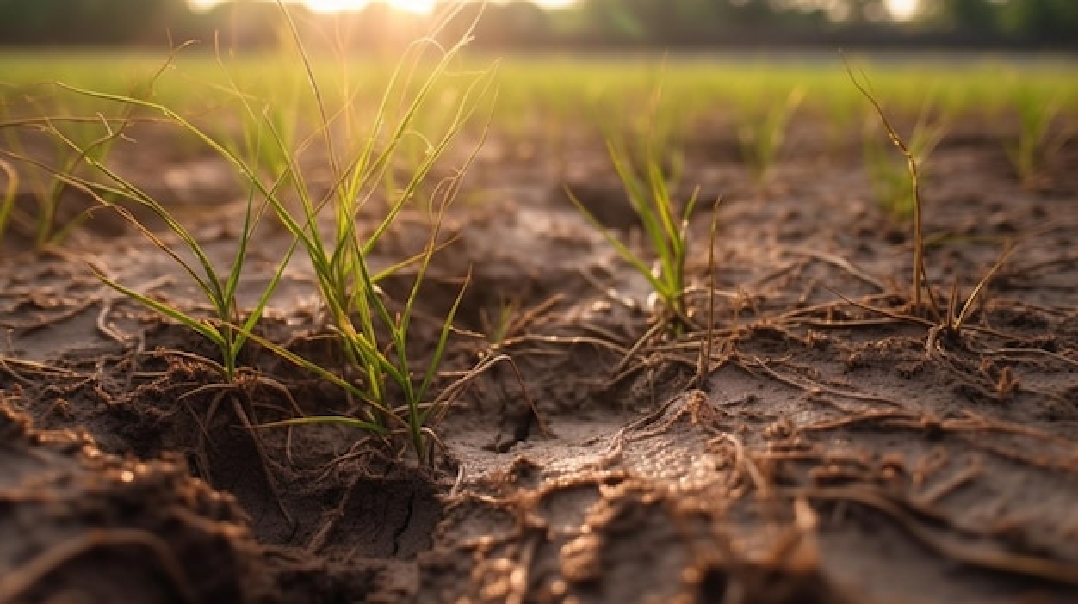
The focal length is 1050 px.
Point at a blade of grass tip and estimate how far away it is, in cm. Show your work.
Position in the image: (164, 310)
Opposite edges: (90, 269), (226, 345)
Apparent span = sqrt((226 - 90)^2 + (345 - 269)^2) = 156 px
Physical span ≈ 7.1 cm
Depth = focal length * physical span / apparent span = 1050 * 7.1 / 156 = 47.8 cm
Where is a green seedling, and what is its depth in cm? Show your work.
Position in the image: (656, 233)
Opposite edges: (612, 141), (682, 327)
Apparent span = sqrt((682 - 612)^2 + (327 - 141)^2) = 199 px
Physical span ≈ 11.1 cm
Depth = focal length * physical span / apparent span = 1050 * 11.1 / 199 = 58.6 cm
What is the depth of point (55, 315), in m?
0.562
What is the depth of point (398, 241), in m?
0.723
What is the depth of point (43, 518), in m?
0.382
